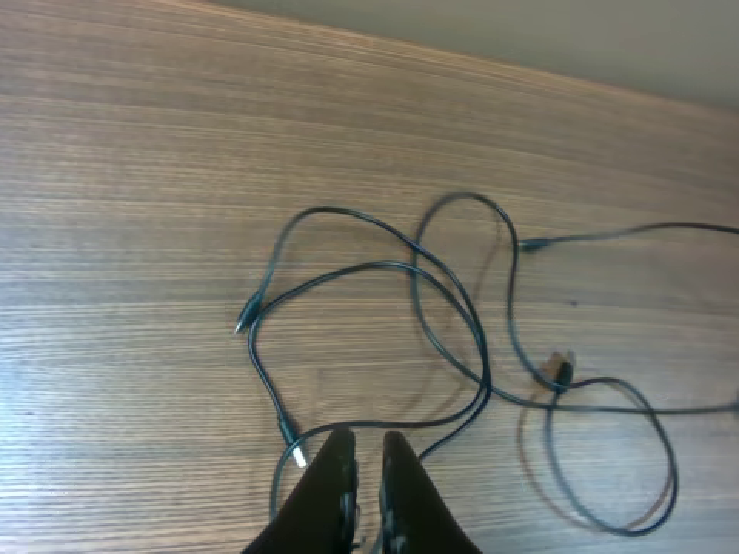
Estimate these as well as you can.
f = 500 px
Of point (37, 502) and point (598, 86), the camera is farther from point (598, 86).
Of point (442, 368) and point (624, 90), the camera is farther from point (624, 90).
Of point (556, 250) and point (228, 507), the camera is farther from point (556, 250).
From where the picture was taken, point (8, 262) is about 11.3 inches away.
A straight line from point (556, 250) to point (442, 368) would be 5.7 inches long.
